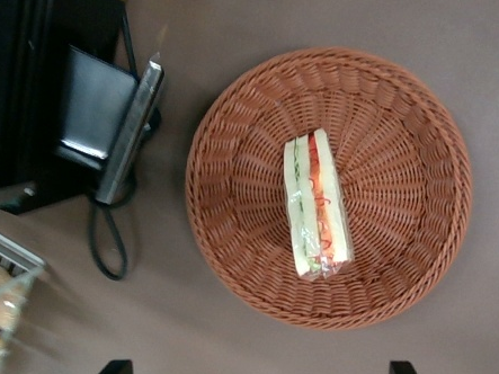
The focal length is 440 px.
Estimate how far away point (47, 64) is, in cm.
38.8
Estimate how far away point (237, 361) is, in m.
0.577
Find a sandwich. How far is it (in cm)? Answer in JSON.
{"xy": [317, 203], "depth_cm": 41.1}
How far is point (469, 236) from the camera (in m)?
0.486
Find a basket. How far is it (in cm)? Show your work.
Location: (407, 171)
Edges: (185, 188), (471, 188)
Apparent span = 471 - 185 = 286 px
Actual span ≈ 29.1 cm
Depth = focal length · actual span / apparent span = 440 · 29.1 / 286 = 44.8 cm
